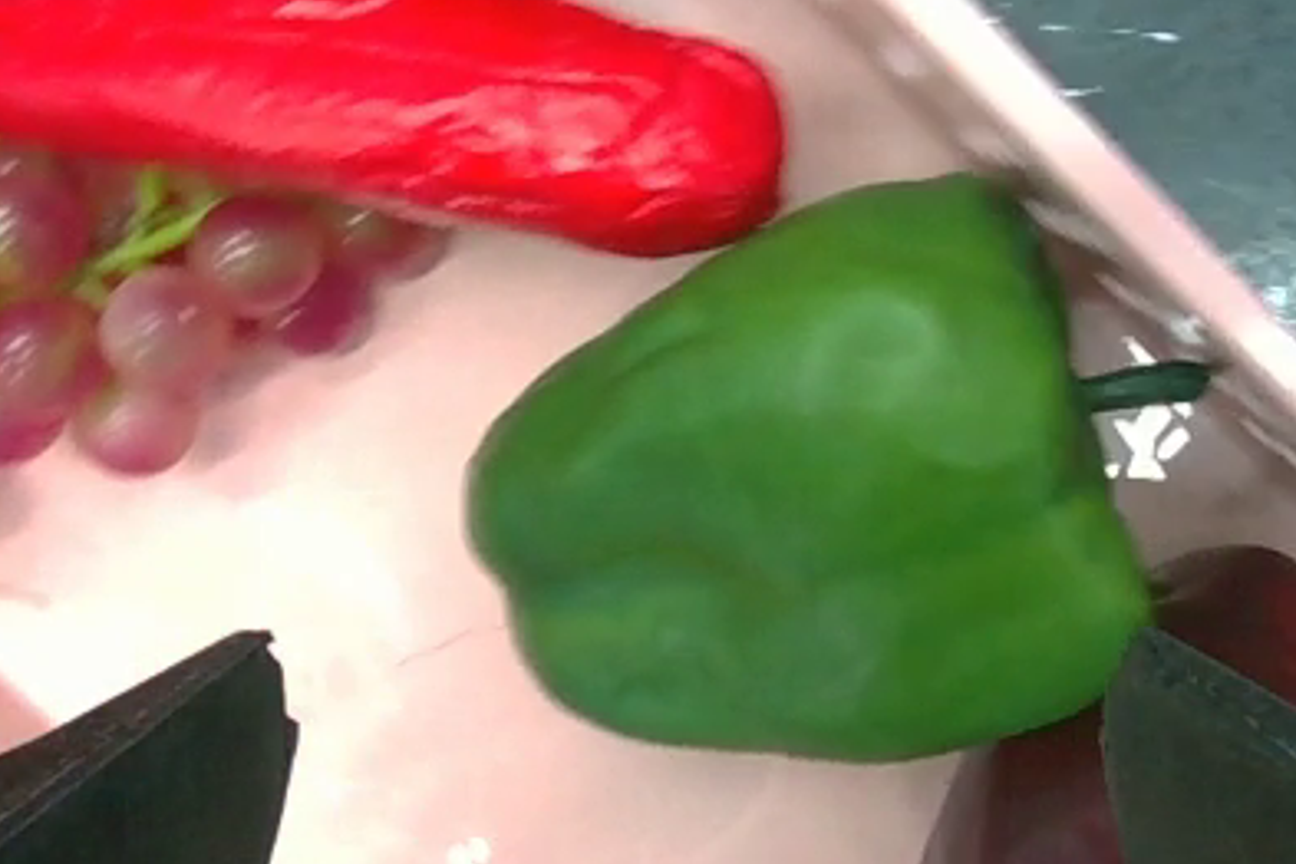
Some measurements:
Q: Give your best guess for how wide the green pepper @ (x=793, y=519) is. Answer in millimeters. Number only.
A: 83
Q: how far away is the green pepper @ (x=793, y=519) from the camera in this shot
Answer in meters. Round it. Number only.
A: 0.17
